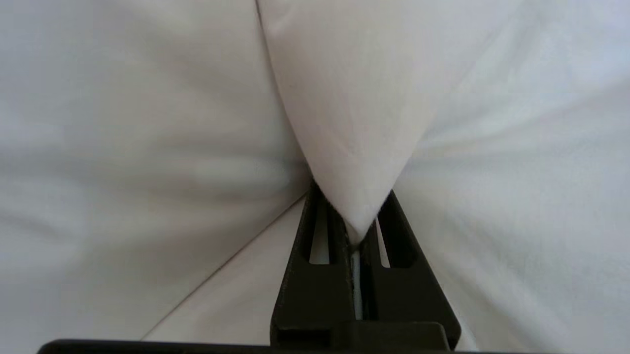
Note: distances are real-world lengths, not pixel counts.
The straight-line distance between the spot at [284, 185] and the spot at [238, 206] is 2.2 cm.
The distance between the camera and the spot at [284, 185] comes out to 14.4 cm.
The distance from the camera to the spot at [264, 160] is 14.0 cm.
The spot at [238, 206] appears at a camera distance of 14.3 cm.
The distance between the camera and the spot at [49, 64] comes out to 12.9 cm.
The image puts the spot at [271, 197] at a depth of 14.5 cm.
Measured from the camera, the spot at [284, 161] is 14.2 cm away.
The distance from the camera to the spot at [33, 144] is 13.2 cm.
